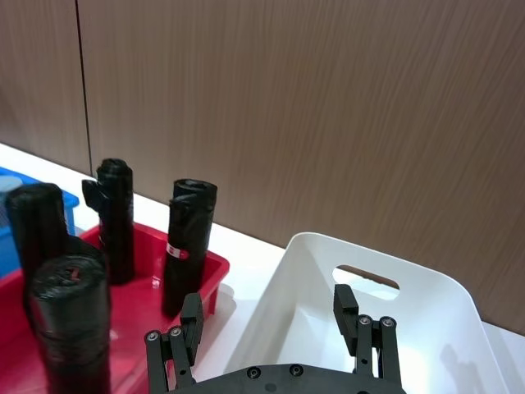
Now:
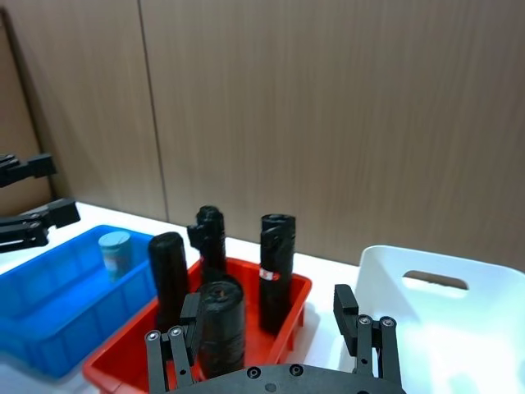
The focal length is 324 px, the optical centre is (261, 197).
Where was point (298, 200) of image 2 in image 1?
[236, 170]
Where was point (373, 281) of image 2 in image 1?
[300, 271]
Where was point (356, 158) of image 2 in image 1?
[306, 131]
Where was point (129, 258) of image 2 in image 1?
hidden
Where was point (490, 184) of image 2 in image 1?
[444, 180]
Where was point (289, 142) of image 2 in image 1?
[234, 100]
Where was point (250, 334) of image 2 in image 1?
[149, 317]
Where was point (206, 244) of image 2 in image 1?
[106, 205]
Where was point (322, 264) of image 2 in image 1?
[255, 245]
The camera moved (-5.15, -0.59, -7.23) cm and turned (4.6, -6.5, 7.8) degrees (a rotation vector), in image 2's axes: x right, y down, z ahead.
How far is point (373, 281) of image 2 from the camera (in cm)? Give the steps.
Same point in image 1: (300, 271)
Lens distortion: small
With the camera's turn undone = (300, 271) rotated by (-4.6, 6.5, -7.8) degrees = (351, 292)
Disparity in x = 351 - 373 = -22 px
Pixels from centre = 351 - 261 = 90 px
Depth = (focal length * move right - pixels from centre * move ahead) / disparity = (324 * (-5.15) - 90 * (-7.23)) / (-22) = (-1668.6 - (-650.7)) / (-22) = -1017.9 / (-22) = 46.3 cm
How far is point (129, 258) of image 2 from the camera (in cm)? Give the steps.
Same point in image 1: hidden, so can't triangulate
Depth ≈ 53.8 cm
